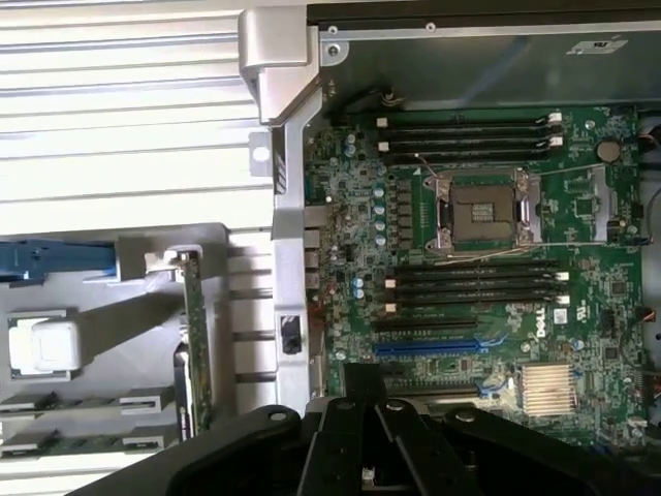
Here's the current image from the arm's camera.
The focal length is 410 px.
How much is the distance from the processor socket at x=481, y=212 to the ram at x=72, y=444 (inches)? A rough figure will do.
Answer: about 17 in
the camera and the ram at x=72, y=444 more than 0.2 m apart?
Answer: yes
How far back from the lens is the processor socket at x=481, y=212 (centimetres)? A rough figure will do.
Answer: about 36 cm
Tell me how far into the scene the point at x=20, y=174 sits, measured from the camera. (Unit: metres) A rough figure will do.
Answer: about 0.38 m
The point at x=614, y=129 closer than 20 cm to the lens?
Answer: no
